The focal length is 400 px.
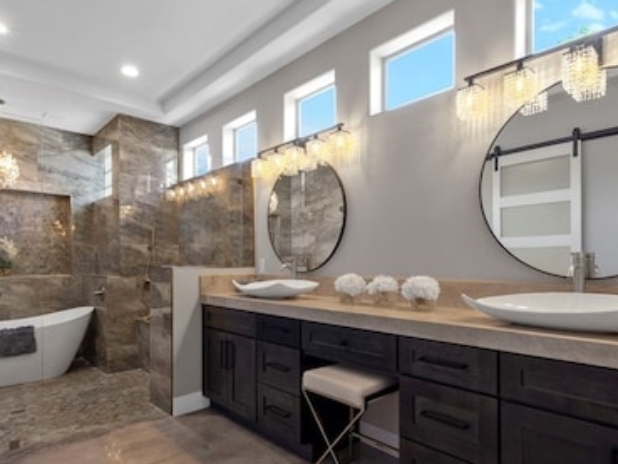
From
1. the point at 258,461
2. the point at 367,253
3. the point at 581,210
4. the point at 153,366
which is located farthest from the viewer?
the point at 153,366

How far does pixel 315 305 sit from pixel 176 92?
300 centimetres

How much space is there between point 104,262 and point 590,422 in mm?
4834

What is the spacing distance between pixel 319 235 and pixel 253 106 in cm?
150

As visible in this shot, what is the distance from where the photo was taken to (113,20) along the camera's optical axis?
10.00ft

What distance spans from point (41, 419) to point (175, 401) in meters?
0.98

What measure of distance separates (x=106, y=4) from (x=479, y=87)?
2.53 m

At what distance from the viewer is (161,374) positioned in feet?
10.2

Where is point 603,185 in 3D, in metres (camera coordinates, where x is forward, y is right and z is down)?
(1.75, 1.28, -0.19)

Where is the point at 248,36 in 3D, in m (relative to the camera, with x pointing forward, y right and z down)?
(3.25, -0.47, -1.51)

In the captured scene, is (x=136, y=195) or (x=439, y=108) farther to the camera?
(x=136, y=195)

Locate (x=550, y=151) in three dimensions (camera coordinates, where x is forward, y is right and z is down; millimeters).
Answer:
(1920, 1143, -368)

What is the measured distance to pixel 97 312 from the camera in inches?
172

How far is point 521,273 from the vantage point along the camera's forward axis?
195cm

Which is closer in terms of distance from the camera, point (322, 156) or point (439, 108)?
point (439, 108)

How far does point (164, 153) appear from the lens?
16.0 ft

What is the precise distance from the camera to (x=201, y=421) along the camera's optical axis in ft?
9.18

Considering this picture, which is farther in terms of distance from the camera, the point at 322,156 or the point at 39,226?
the point at 39,226

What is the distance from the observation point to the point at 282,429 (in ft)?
7.58

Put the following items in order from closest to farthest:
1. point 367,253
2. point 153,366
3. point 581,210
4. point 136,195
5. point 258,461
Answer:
1. point 581,210
2. point 258,461
3. point 367,253
4. point 153,366
5. point 136,195

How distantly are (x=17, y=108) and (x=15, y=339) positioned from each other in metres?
2.43

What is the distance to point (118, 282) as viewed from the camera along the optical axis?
14.5 feet

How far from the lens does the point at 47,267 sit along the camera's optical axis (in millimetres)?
4834
